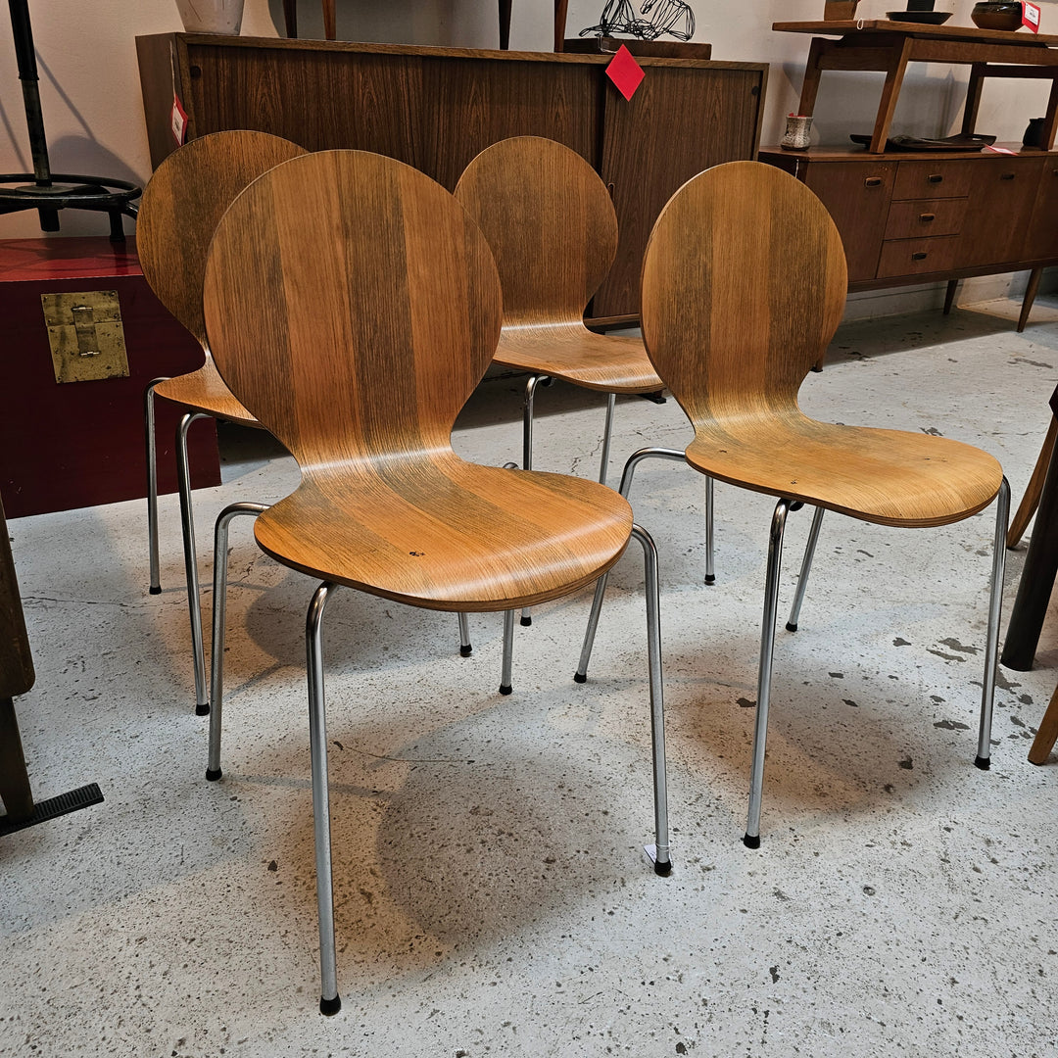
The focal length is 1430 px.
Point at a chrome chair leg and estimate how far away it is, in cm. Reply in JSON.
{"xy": [320, 806], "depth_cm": 149.3}
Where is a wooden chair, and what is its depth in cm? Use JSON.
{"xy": [377, 424], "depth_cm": 178.1}
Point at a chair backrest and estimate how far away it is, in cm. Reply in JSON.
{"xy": [351, 306], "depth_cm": 171.7}
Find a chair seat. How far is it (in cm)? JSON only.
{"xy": [448, 532], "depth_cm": 160.0}
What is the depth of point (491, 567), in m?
1.51
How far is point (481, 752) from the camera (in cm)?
191.3
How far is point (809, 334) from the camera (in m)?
2.03
